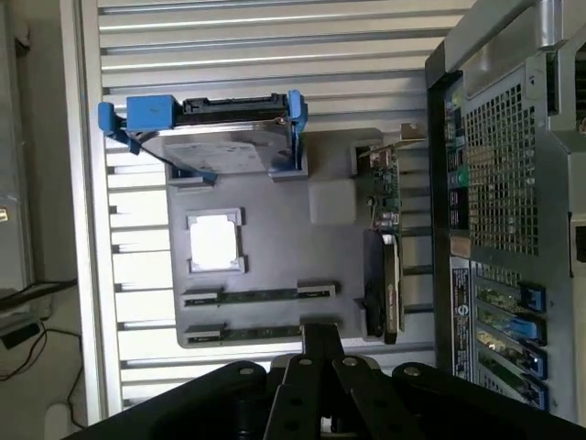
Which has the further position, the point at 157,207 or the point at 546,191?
the point at 157,207

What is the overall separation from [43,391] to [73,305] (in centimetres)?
32.1

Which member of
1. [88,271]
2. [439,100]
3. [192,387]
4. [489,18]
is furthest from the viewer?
[88,271]

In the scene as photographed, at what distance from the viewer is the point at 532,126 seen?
0.219 m

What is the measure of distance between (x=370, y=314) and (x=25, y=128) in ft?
4.485

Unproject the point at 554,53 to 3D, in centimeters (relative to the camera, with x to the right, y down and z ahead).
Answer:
(15.3, -10.0, 20.8)

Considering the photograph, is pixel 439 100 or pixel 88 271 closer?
pixel 439 100

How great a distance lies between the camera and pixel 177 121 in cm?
20.7

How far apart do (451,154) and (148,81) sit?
0.307m

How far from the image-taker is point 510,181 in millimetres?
245

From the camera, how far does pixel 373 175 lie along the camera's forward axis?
1.005ft

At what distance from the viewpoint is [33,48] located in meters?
1.201

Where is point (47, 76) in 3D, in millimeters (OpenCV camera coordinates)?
(-826, -497, 1200)

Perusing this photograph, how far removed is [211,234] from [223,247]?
17 mm

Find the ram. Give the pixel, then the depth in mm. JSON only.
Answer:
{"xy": [259, 294], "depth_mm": 356}

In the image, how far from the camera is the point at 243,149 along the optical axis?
259 mm

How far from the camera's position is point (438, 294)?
35.0 cm

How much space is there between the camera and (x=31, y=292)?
0.505m
